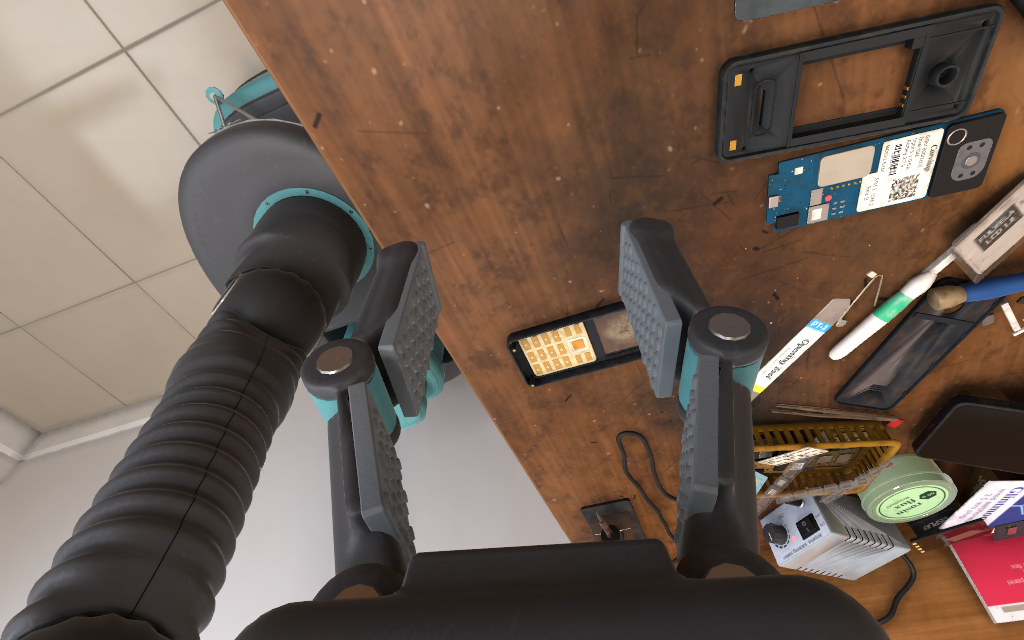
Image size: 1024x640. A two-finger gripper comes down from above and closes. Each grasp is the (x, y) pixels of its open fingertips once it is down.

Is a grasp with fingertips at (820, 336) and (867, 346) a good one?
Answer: Yes

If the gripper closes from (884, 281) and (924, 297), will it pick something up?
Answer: No

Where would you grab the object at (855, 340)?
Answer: [[868, 297], [902, 313]]

